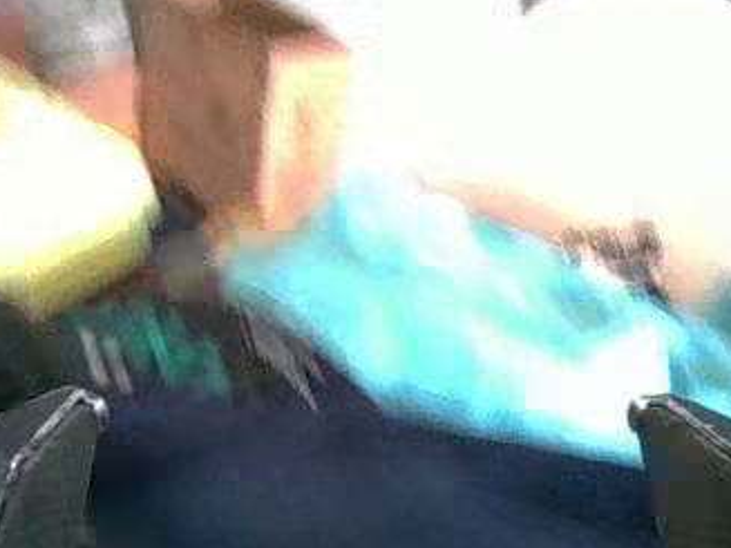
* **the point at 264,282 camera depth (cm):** 47
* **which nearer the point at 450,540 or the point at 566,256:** point at 450,540
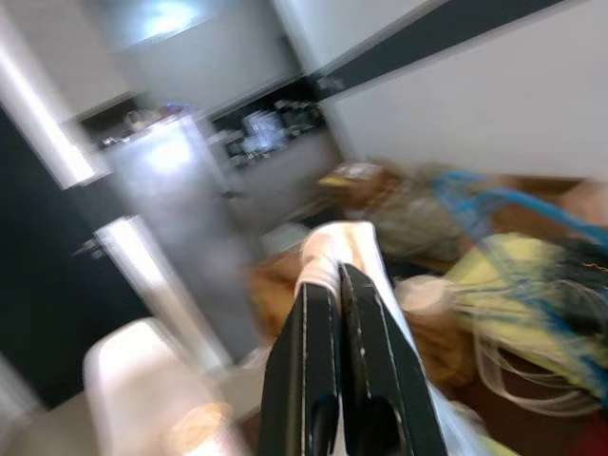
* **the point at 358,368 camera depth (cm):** 7
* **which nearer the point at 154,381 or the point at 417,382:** point at 417,382
